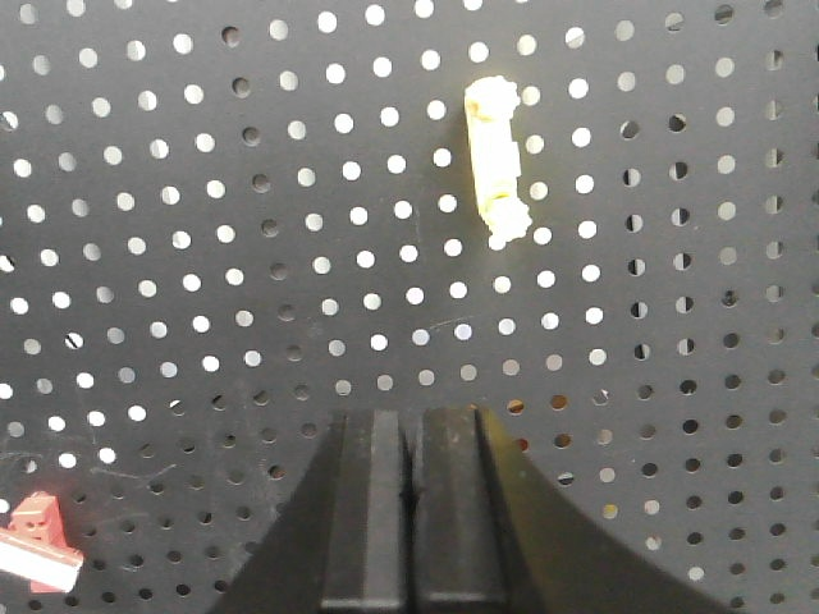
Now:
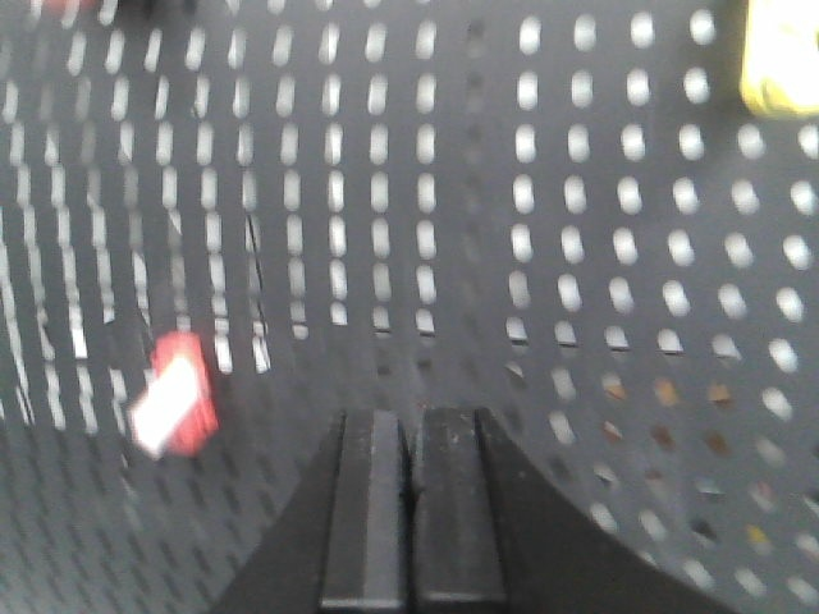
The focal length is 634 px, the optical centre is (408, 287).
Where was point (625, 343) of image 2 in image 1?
hidden
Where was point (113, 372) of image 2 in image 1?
out of view
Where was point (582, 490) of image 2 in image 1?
hidden
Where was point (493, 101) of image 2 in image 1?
[284, 229]
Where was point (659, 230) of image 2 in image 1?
[442, 314]
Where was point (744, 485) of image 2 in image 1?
hidden
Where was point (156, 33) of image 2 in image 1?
out of view
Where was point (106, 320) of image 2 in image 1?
out of view
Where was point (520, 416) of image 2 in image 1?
hidden
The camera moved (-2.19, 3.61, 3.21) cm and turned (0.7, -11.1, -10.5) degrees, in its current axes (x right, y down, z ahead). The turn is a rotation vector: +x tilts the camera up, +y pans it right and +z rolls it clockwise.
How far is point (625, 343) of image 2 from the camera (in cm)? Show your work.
Same point in image 1: hidden, so can't triangulate
Estimated depth ≈ 20.4 cm
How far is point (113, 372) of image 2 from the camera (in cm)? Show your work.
Same point in image 1: out of view, so can't triangulate
Estimated depth ≈ 25.9 cm
